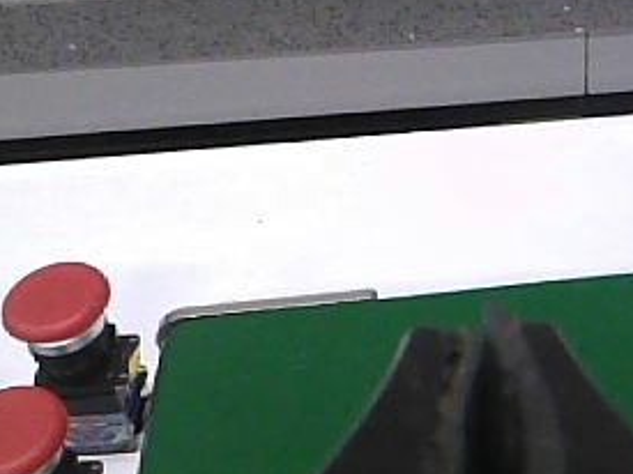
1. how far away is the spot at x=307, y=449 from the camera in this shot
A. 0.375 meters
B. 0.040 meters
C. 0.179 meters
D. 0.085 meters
A.
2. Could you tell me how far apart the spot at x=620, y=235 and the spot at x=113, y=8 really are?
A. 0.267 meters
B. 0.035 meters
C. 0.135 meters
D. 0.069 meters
A.
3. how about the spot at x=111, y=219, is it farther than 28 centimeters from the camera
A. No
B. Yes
B.
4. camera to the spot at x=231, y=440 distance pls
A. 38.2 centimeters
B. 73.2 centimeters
A.
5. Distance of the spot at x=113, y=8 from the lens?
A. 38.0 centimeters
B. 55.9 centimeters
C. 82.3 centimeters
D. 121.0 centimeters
B.
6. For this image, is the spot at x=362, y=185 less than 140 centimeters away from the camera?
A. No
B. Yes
B.
